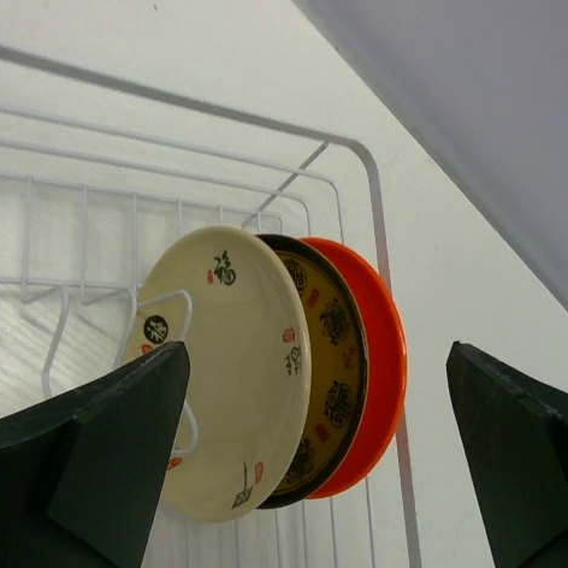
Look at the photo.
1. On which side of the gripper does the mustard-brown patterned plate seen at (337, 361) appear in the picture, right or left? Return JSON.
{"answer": "right"}
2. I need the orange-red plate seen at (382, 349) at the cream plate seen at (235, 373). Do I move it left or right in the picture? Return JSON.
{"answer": "left"}
